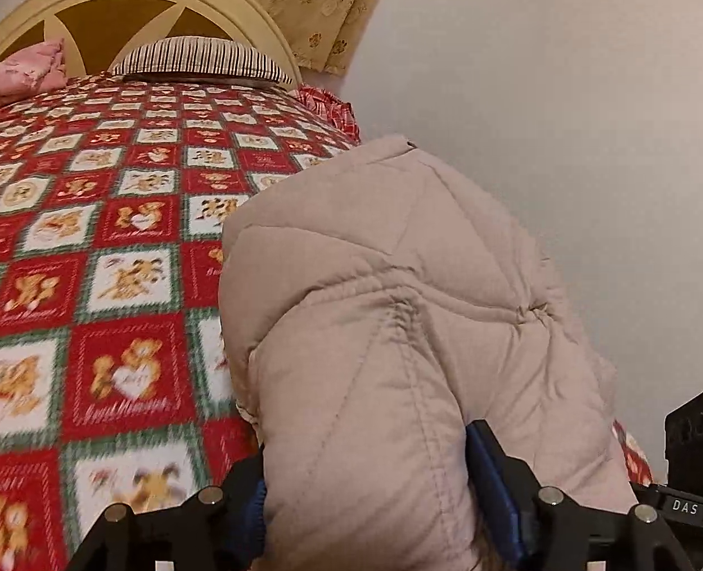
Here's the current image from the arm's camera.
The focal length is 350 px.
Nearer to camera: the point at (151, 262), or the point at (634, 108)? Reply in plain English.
The point at (151, 262) is in front.

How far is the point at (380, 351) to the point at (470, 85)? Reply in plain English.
My estimate is 164.3cm.

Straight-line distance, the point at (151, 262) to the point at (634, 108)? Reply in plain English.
132.5cm

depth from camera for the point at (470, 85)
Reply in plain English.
Roughly 134.0cm from the viewpoint.

